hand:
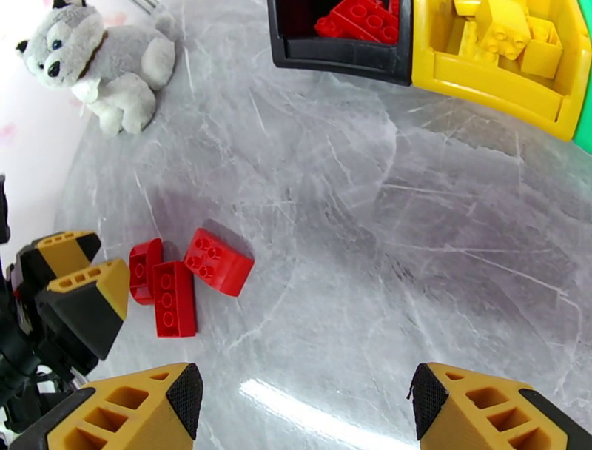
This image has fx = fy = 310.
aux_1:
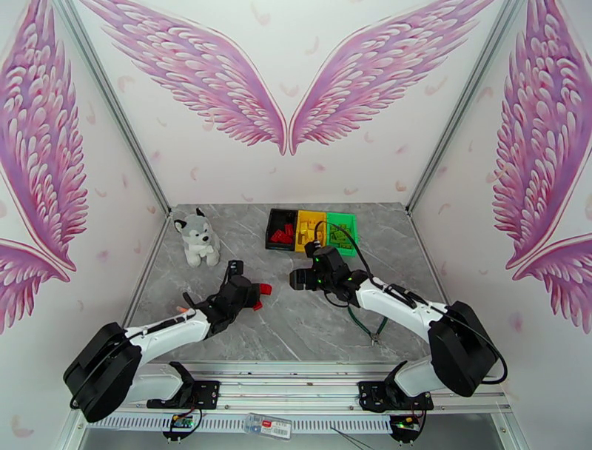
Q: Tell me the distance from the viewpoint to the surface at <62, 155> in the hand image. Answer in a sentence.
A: That's 0.449 m.
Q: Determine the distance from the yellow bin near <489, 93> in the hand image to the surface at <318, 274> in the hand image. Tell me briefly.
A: About 0.168 m.
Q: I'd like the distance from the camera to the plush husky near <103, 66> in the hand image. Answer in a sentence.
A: Its depth is about 0.267 m.
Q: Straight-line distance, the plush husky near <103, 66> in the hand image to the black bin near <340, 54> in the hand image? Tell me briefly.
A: Estimated: 0.275 m.
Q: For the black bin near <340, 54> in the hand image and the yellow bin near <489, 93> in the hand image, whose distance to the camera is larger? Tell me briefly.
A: Probably the black bin.
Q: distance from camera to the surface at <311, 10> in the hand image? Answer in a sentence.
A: I'd say 0.232 m.
